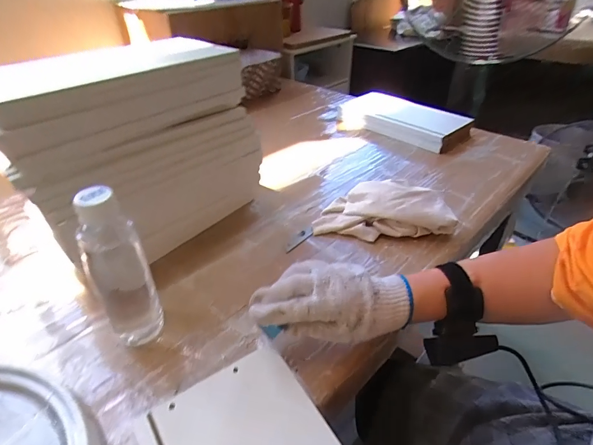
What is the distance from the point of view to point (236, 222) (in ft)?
1.97

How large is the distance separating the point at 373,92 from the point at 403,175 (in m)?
0.41

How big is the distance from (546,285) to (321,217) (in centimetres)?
32.5

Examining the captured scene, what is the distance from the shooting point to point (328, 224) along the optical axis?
1.929ft

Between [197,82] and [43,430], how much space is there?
410 mm

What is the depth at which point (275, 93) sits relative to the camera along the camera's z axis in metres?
1.27

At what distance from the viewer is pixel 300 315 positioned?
13.84 inches

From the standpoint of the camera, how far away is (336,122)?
1.02 metres

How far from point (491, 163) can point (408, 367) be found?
1.574 ft

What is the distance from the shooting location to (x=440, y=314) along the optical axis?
37.8 cm

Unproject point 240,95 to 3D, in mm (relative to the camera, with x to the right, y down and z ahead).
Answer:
(-82, -185, 534)

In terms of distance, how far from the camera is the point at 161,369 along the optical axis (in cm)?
39.3

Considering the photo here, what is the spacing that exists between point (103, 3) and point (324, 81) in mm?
1157

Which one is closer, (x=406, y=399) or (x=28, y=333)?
(x=28, y=333)

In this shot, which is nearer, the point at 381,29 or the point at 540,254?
the point at 540,254

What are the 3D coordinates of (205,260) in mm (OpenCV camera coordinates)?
(-134, 57, 542)

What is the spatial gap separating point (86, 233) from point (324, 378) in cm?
27.0

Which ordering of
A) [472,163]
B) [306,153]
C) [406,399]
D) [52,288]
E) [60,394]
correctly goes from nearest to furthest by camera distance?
[60,394], [52,288], [406,399], [472,163], [306,153]

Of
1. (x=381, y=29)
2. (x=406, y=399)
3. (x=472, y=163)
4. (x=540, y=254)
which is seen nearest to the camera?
(x=540, y=254)

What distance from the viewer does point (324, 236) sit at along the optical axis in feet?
1.88

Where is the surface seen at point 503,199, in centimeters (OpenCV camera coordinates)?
(37.3, -4.2, 66.3)

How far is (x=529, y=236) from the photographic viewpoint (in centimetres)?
191.4

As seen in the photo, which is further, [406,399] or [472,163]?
[472,163]
